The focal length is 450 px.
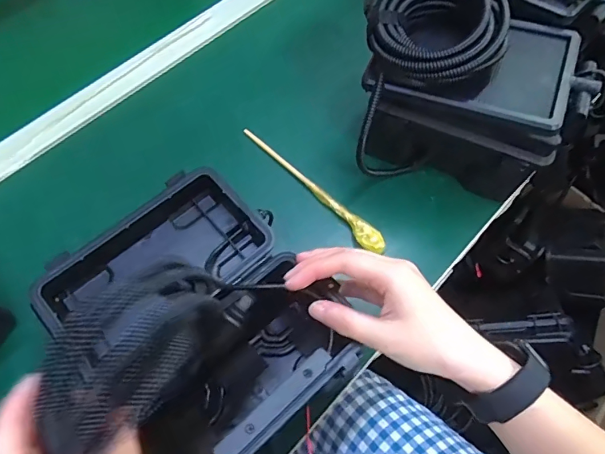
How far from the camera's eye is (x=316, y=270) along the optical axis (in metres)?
0.328

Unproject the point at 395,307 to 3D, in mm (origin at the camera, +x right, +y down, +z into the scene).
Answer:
(65, 56, 317)

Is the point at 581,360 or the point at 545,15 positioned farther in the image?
the point at 581,360

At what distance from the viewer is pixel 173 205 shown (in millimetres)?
394

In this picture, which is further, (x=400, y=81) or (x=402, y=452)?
(x=402, y=452)

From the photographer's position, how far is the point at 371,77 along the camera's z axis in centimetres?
39.7

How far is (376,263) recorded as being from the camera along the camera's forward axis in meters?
0.321

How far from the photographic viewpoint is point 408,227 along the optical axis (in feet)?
1.648

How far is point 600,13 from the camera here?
0.417 meters

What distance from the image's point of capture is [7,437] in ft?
0.712

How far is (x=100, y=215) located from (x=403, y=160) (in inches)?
13.44

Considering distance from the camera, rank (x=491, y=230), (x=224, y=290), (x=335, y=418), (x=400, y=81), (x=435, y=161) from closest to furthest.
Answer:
1. (x=224, y=290)
2. (x=400, y=81)
3. (x=435, y=161)
4. (x=335, y=418)
5. (x=491, y=230)

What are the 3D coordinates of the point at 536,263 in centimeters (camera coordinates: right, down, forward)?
(35.3, 5.5, 68.6)

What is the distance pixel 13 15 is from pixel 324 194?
2.101 ft

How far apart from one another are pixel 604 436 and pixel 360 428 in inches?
10.77

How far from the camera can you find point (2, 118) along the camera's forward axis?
869mm

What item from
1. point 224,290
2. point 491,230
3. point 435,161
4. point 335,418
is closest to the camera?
point 224,290

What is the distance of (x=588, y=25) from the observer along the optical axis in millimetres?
421

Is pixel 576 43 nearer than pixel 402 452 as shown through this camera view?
Yes

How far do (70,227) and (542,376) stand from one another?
46.1 centimetres

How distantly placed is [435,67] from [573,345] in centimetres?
43.3

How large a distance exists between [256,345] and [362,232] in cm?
15.0

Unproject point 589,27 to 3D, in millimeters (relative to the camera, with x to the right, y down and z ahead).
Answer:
(266, -185, 422)
